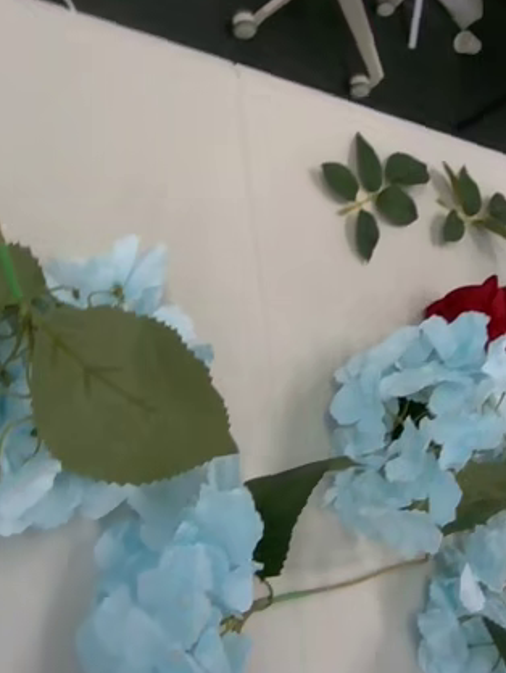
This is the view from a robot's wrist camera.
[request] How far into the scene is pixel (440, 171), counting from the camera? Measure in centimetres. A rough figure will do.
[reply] 64 centimetres
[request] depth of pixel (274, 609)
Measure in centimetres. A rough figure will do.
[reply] 42 centimetres
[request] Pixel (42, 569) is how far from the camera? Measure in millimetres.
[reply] 341 millimetres
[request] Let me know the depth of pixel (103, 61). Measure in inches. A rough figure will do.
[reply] 17 inches
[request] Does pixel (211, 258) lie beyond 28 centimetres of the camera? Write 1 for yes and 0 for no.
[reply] 1
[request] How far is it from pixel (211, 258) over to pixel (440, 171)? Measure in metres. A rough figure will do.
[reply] 0.31 metres
